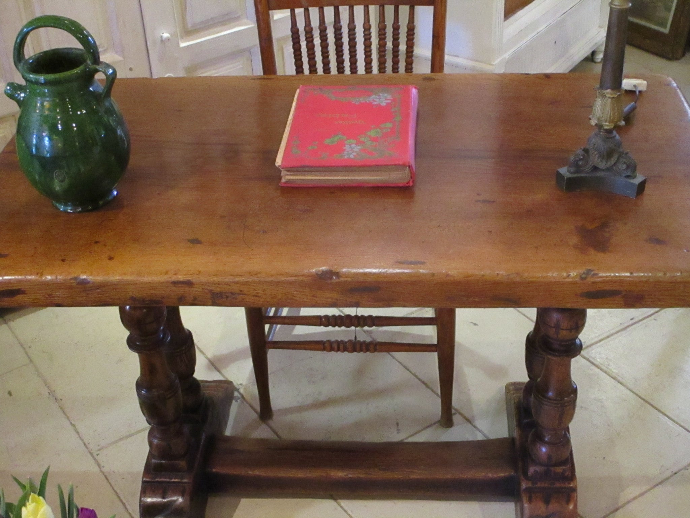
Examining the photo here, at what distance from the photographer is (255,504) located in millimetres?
1532

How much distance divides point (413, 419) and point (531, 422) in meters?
0.30

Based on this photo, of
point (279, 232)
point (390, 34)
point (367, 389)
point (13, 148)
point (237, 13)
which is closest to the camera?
point (279, 232)

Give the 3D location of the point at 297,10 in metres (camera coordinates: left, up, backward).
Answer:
(0.15, 0.81, -2.43)

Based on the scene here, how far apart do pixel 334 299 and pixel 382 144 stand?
30 cm

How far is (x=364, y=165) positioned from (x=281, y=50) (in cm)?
145

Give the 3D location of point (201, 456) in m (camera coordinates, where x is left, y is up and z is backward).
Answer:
(0.29, -0.40, -1.50)

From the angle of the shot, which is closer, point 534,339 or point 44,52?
point 44,52

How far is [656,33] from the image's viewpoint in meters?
3.61

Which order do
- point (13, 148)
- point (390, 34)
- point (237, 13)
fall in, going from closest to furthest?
1. point (13, 148)
2. point (237, 13)
3. point (390, 34)

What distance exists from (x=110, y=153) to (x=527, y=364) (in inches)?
36.7

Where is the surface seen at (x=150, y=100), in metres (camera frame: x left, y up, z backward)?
(0.36, 0.30, -1.40)

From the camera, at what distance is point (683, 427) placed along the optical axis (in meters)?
1.64

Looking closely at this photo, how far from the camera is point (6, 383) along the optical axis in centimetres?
184

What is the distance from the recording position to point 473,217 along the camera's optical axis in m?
1.03

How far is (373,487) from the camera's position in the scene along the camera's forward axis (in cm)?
148

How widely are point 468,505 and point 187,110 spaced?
0.95 metres

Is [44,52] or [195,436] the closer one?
[44,52]

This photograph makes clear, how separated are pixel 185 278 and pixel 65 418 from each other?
98cm

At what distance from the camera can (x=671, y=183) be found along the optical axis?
3.52 feet

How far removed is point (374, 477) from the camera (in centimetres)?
146

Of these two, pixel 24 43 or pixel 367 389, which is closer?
pixel 24 43

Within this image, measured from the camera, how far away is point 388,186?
1110 millimetres
